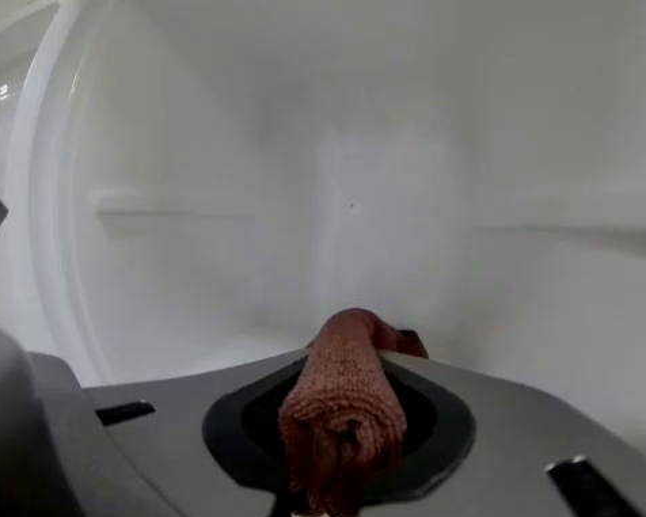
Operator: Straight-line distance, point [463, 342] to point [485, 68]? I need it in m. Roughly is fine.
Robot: About 0.24 meters.
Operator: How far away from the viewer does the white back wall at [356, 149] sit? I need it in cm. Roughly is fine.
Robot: About 16 centimeters.
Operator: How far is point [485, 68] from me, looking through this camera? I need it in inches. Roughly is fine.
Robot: About 4 inches.
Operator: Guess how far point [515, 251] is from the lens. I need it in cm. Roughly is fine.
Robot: About 12 centimeters.
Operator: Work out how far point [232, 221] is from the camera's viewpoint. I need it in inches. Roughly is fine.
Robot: About 7 inches.
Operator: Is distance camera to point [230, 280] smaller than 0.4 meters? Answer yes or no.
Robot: Yes.
